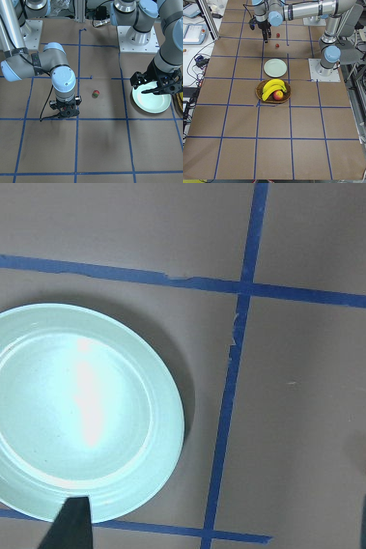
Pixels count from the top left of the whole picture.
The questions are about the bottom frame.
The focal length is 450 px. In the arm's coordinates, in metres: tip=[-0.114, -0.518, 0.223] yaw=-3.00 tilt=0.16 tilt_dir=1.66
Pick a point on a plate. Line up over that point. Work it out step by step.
Plate: pixel (64, 409)
Going straight down, the gripper lands at: (214, 347)
Gap right in the picture: about -0.128 m
Gap up in the picture: about -0.052 m
Picture right, in the arm's axes = (cos(yaw), sin(yaw)) = (cos(-3.00), sin(-3.00)) = (-0.990, -0.141)
Picture up, in the arm's axes = (-sin(yaw), cos(yaw)) = (0.141, -0.990)
Move = gap right * picture right + gap up * picture up = -0.128 * (-0.990, -0.141) + (-0.052) * (0.141, -0.990) = (0.119, 0.070) m
Target = tip + move = (-0.114, -0.518) + (0.119, 0.070) = (0.005, -0.448) m
Length of the move = sqrt(0.119^2 + 0.070^2) = 0.138 m
Already lined up (within 0.02 m)? 0.138 >= 0.02, so no
